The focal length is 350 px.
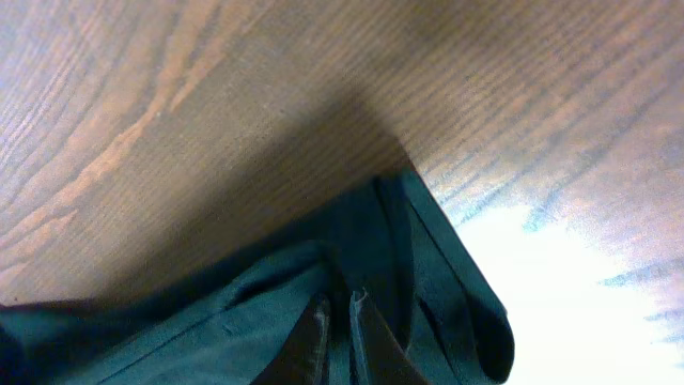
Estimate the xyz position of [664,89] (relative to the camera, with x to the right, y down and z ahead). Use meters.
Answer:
(0.138, -0.043, 0.146)

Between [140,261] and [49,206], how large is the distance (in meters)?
0.11

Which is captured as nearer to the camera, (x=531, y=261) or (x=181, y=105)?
(x=531, y=261)

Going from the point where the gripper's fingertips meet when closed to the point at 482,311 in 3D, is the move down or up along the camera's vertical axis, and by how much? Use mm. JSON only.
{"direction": "down", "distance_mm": 31}

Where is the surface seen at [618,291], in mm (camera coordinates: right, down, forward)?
(138, 49, 169)

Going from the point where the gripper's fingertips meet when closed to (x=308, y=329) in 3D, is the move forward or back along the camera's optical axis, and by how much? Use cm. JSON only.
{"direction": "back", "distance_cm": 2.2}

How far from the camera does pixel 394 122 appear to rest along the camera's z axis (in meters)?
0.19

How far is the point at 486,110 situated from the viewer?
0.560 feet

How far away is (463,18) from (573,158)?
0.09 metres

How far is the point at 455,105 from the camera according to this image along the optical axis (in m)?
0.17

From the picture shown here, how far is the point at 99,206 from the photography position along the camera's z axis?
0.28m

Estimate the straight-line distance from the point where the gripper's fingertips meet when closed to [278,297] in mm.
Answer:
145

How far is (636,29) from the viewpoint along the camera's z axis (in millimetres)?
145

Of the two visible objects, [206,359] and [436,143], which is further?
[206,359]

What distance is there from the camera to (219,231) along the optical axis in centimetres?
24.4

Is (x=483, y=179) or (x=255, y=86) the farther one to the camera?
(x=255, y=86)

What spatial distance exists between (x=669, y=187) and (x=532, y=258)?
6.4 cm

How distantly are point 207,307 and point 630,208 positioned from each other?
26.3 centimetres

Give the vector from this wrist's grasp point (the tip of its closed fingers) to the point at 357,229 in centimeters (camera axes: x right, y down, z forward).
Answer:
(1.1, -1.2, 10.8)

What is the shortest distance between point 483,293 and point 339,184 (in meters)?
0.10

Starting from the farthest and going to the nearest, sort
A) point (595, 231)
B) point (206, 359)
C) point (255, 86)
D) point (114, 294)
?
point (114, 294)
point (206, 359)
point (255, 86)
point (595, 231)

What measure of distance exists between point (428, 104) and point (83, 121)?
258 millimetres

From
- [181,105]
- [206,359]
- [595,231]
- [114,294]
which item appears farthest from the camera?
[114,294]

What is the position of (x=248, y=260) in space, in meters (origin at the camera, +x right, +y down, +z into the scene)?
(-0.062, 0.048, 0.239)

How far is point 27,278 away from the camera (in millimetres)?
341

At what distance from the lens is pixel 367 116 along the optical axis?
0.627ft

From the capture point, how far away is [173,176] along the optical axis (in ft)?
0.81
